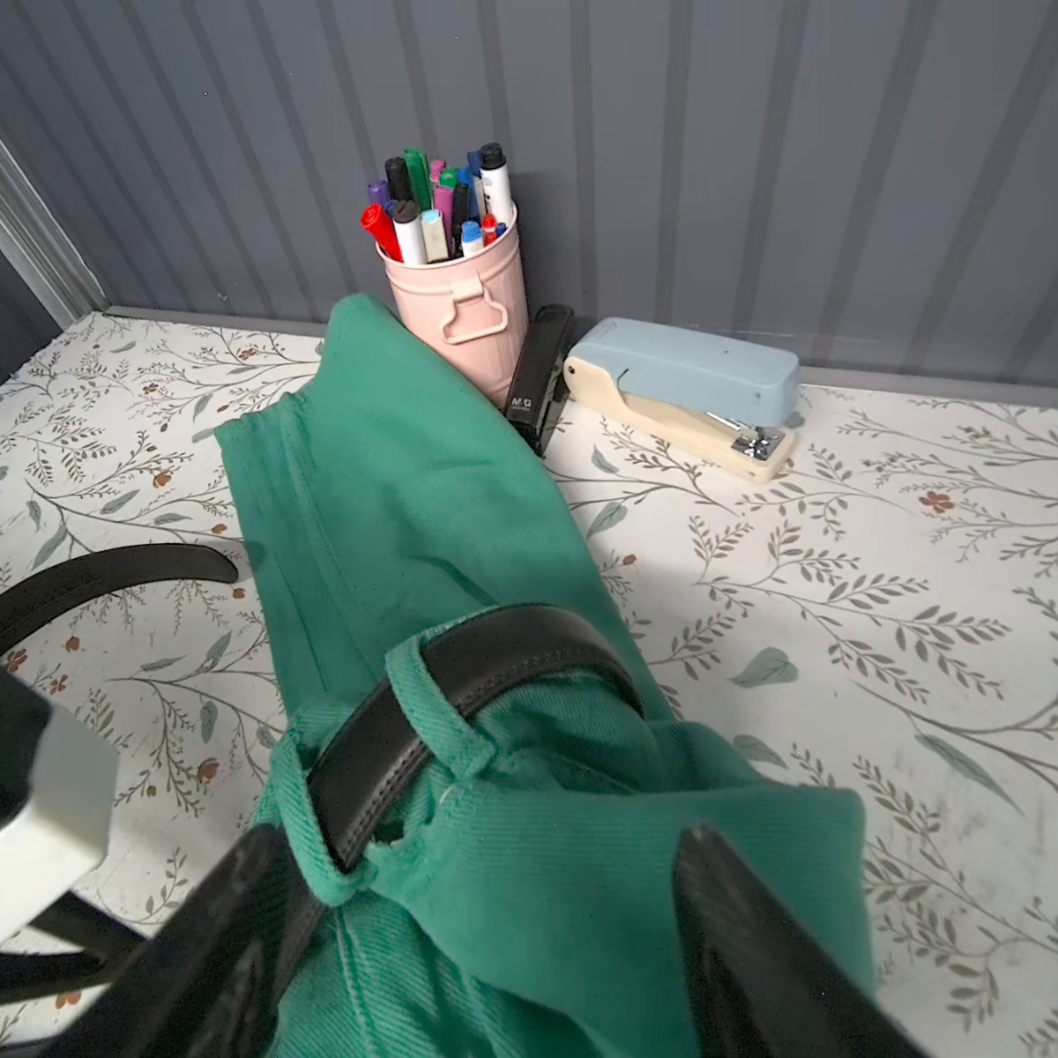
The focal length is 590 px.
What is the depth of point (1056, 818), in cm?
23.7
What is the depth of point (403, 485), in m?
0.39
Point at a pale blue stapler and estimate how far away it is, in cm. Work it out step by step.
Position in the image: (703, 391)
Edges: (581, 338), (785, 421)
Size in the image = √((785 - 581)² + (421 - 338)²) = 220 px
Real size ≈ 13.6 cm
Depth = focal length × real size / size in the image = 590 × 13.6 / 220 = 36.5 cm
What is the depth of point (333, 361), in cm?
43.8
